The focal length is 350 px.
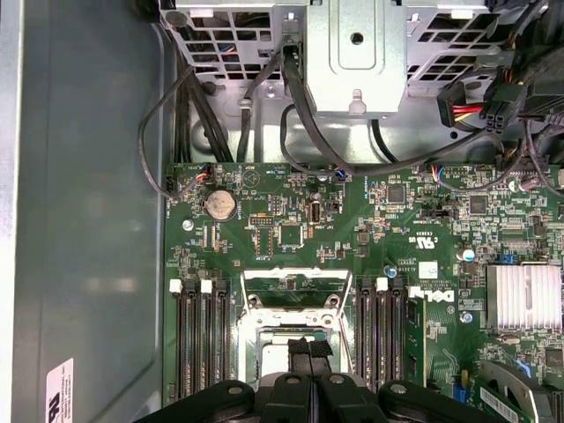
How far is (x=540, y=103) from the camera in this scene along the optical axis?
0.184 metres

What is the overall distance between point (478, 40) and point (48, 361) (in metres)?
0.263

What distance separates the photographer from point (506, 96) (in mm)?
159

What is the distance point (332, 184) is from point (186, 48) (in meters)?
0.128

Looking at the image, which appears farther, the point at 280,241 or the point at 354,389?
the point at 280,241

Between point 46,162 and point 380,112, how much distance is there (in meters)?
0.142

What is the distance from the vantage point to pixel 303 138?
0.261 m

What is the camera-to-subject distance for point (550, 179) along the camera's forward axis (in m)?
0.245

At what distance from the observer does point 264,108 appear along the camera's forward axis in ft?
0.861

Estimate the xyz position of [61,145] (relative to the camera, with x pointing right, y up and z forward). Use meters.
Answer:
(-0.086, 0.027, 0.134)

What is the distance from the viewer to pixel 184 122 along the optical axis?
0.262 m

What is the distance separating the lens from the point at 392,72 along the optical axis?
0.165m

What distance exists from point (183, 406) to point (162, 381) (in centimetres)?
17.4

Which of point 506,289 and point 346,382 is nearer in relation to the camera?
point 346,382

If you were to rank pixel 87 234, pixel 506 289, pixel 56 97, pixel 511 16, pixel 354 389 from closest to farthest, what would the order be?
1. pixel 354 389
2. pixel 56 97
3. pixel 87 234
4. pixel 511 16
5. pixel 506 289

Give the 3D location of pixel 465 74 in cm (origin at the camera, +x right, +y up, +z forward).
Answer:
(12.4, 9.5, 23.2)

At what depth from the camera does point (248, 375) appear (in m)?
0.240

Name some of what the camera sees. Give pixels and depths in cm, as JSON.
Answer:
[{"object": "cpu cover", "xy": [294, 273], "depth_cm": 24.3}]
